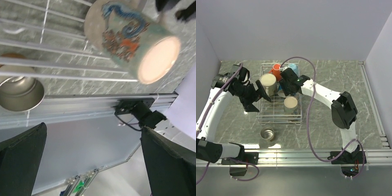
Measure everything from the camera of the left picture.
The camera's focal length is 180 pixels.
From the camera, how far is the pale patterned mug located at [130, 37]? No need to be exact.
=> 9 in
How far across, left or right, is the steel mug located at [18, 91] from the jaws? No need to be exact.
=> 6 in to the left
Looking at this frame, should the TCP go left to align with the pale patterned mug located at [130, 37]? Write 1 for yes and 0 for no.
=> 0
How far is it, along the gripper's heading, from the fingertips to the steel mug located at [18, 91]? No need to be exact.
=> 6 in
